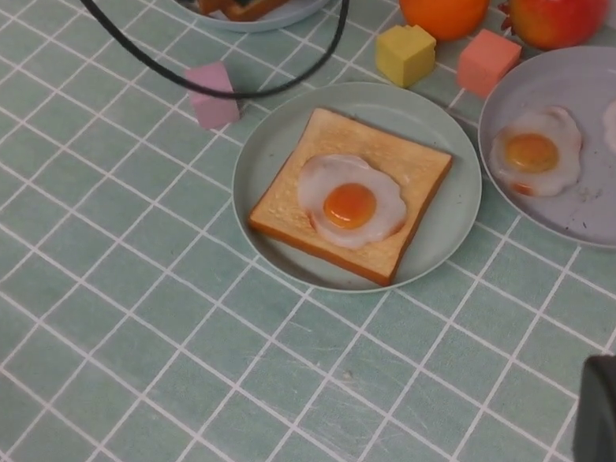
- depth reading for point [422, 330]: 489 mm
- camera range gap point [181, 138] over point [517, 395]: 132 mm
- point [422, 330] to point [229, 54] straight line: 304 mm
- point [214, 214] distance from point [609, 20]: 371 mm
